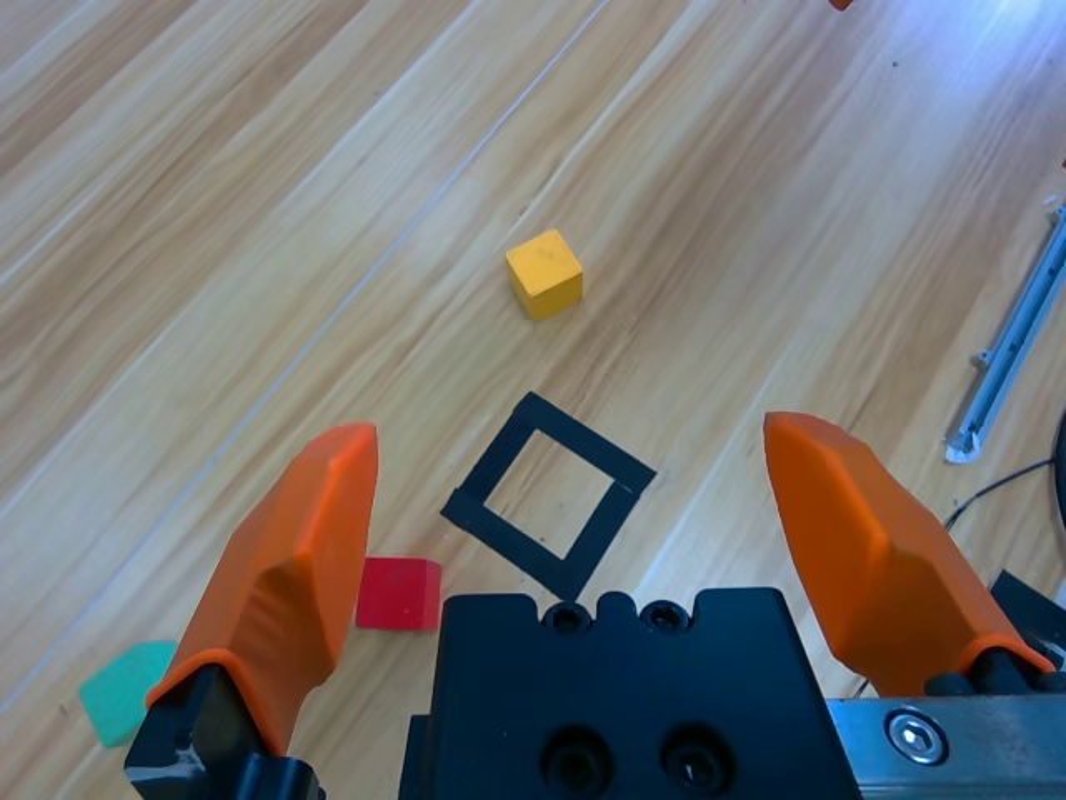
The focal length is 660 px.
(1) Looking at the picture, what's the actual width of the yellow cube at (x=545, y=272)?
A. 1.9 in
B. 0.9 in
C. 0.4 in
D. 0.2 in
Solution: A. 1.9 in
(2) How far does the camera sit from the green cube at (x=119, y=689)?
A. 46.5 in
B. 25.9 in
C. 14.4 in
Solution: C. 14.4 in
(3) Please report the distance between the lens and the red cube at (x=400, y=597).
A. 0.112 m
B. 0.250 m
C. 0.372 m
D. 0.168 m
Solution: C. 0.372 m
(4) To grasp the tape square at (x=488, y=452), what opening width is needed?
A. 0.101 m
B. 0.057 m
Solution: A. 0.101 m
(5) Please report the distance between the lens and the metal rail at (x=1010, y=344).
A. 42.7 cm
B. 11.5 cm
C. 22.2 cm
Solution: A. 42.7 cm
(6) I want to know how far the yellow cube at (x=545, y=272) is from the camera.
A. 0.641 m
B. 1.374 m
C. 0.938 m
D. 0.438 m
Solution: D. 0.438 m
